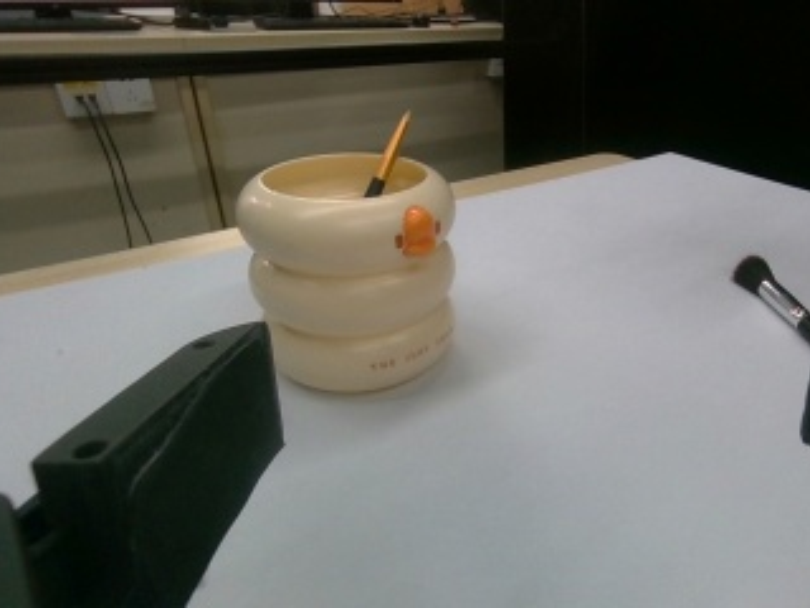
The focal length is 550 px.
Give me the width of the holder at column 345, row 269, please.
A. 9 cm
B. 2 cm
C. 4 cm
D. 1 cm
Answer: A
Camera-to-orange-handled brush at column 388, row 153 range?
A. 14 cm
B. 29 cm
Answer: B
Can you see whether the makeup brush at column 773, row 297 or the holder at column 345, row 269 is farther from the camera?
A. the makeup brush
B. the holder
Answer: A
